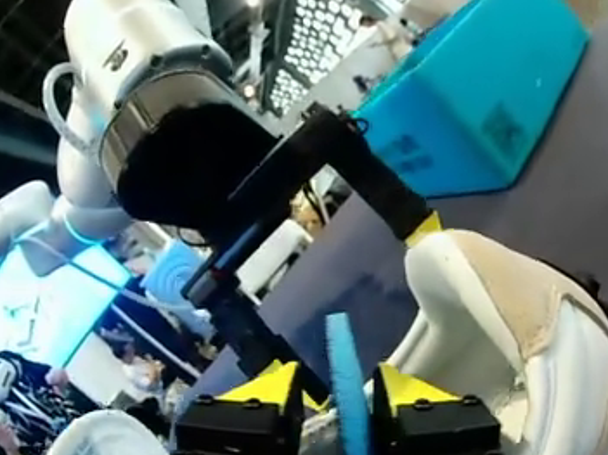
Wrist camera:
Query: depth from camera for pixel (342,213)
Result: 81.8 cm.
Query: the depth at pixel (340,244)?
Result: 65.3 cm.
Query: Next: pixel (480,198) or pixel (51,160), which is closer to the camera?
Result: Pixel (480,198).
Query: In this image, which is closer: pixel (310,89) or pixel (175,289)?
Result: Pixel (175,289).
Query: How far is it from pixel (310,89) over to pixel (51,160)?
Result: 540.1 cm.
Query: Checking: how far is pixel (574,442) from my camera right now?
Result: 5.8 cm.
